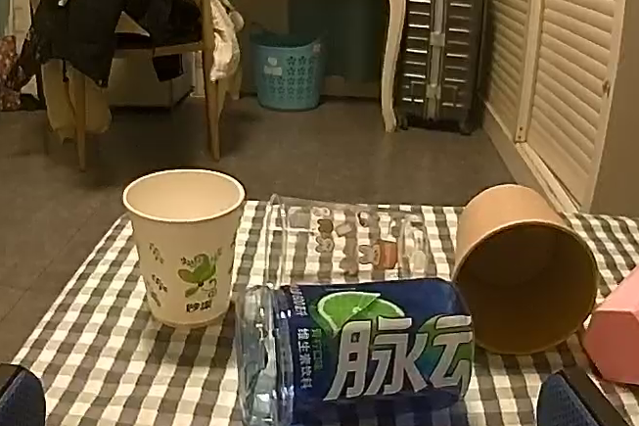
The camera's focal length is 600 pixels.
The object referred to as the white paper cup @ (178, 234) is roughly 98 millimeters long.
The white paper cup @ (178, 234) is approximately 55 millimeters in width.
Of the white paper cup @ (178, 234) and the brown paper cup @ (526, 279), the lower depth value goes to the white paper cup.
